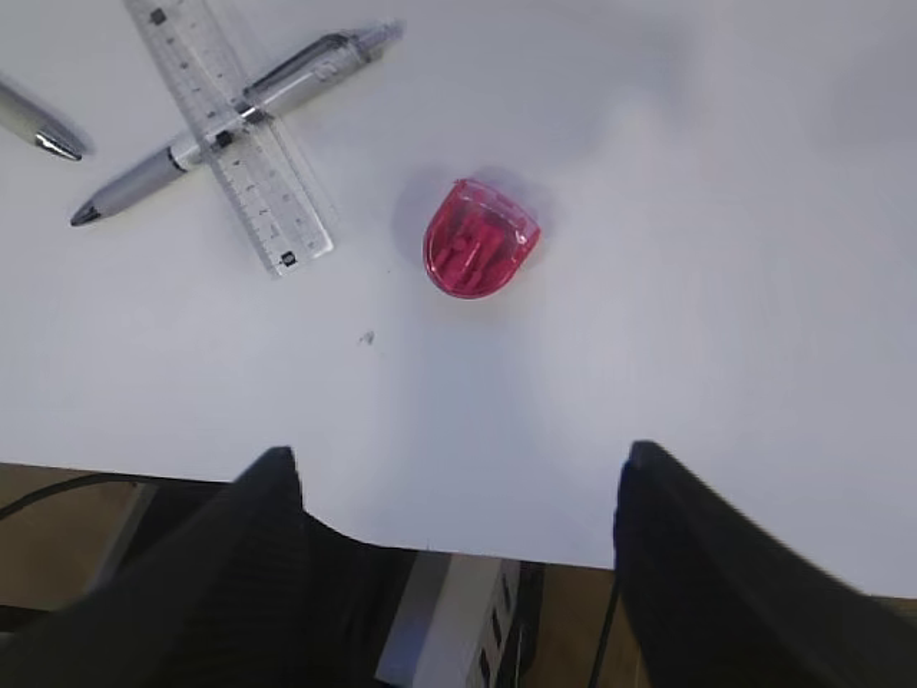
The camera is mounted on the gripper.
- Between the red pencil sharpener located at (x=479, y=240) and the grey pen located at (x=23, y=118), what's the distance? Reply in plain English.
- About 0.183 m.
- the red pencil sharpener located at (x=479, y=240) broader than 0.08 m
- No.
